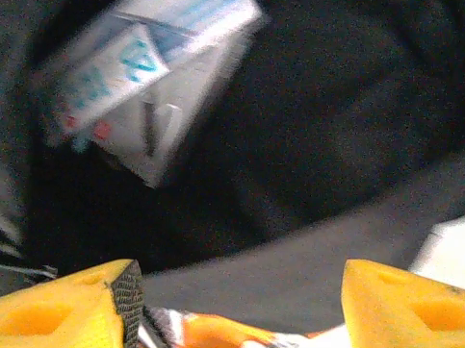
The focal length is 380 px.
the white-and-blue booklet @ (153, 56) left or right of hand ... left
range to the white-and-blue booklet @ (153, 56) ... 33.4 cm
